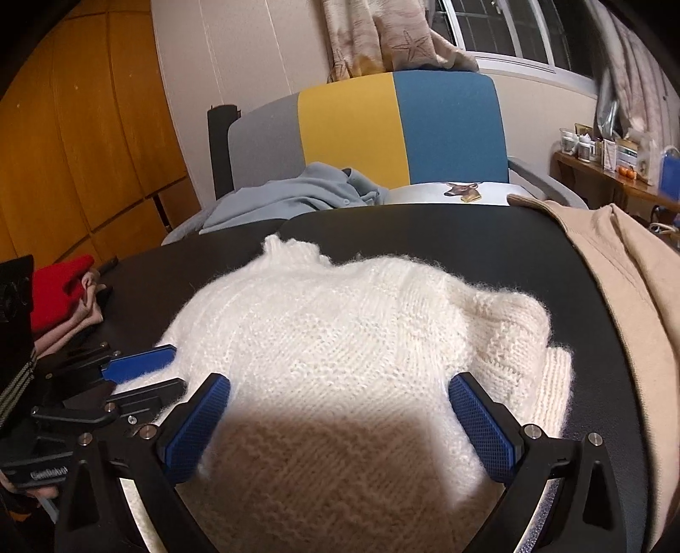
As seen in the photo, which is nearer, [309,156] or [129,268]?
[129,268]

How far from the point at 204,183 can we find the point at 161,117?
0.54 m

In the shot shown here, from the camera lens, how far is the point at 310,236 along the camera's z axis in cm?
43.0

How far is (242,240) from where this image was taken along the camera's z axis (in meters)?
0.50

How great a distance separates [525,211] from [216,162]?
128.7 cm

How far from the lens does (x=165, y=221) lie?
1174 millimetres

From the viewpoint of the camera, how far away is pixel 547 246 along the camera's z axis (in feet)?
0.92

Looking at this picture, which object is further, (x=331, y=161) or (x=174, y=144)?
(x=174, y=144)

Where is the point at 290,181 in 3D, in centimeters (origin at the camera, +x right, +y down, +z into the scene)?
(-16.7, -41.9, 86.9)

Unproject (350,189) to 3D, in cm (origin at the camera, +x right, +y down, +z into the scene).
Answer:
(4.2, -35.4, 81.0)

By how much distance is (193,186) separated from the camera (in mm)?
1362

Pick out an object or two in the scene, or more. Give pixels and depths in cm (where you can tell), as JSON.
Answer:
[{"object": "white knit sweater", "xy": [349, 323]}, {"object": "grey-blue garment", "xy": [293, 200], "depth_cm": 77.8}, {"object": "beige garment", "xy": [629, 289]}]

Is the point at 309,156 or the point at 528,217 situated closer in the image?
the point at 528,217

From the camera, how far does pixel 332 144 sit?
87.2 centimetres

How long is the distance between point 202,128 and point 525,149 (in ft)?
5.59

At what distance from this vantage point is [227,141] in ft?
3.35

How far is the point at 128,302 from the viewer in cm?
41.8

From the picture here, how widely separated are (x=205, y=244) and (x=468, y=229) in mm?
532
